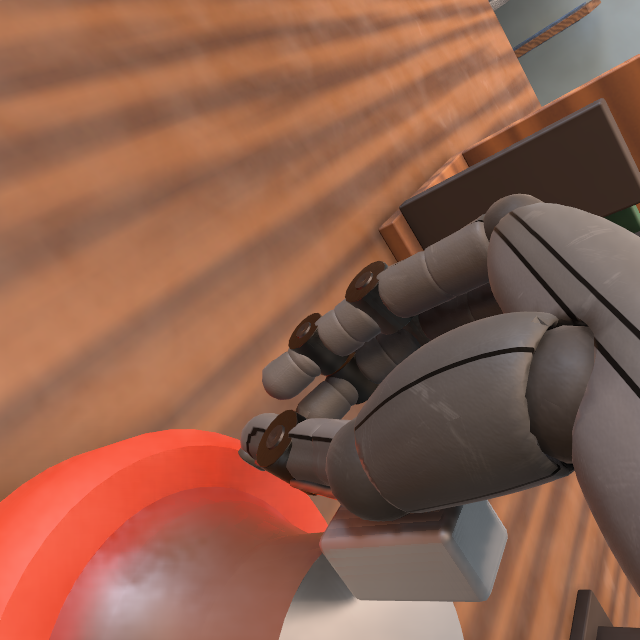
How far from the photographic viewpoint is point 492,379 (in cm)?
7.9

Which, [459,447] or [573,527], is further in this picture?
[573,527]

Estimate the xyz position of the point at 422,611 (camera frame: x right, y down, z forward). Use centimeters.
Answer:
(2.2, 6.4, 13.0)

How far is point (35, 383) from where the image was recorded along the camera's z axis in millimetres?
223

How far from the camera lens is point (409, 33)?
0.574m

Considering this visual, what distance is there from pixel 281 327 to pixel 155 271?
7.9 centimetres

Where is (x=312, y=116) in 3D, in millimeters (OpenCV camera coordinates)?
(-5, -141, 411)

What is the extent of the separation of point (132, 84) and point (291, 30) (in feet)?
0.551

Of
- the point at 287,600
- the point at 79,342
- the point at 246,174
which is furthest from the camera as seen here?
the point at 246,174

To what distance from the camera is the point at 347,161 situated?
0.426 meters

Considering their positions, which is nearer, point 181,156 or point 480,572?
point 480,572

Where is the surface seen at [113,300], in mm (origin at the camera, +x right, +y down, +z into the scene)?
(-89, -8, 258)

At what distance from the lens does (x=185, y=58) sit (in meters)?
0.336

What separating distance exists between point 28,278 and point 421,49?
1.577ft

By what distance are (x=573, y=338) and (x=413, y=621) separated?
8.0 centimetres

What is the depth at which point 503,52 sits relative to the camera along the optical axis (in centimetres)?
77.7

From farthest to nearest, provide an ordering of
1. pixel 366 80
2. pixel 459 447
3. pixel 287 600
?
pixel 366 80 > pixel 287 600 > pixel 459 447

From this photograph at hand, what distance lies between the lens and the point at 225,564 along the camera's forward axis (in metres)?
0.129

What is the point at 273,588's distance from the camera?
112 millimetres

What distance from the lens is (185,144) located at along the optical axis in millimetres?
316

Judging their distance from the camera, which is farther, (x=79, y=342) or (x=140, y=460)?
(x=79, y=342)

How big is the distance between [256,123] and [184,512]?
0.273 meters

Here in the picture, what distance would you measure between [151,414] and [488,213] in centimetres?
18.1
